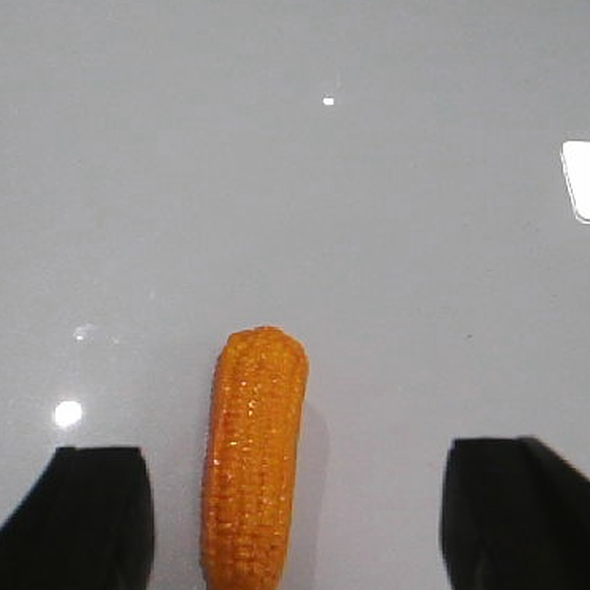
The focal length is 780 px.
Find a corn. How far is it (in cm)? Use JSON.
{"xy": [260, 375], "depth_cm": 37.0}
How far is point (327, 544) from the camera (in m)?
0.36
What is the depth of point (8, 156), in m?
0.52
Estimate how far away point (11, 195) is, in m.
0.50
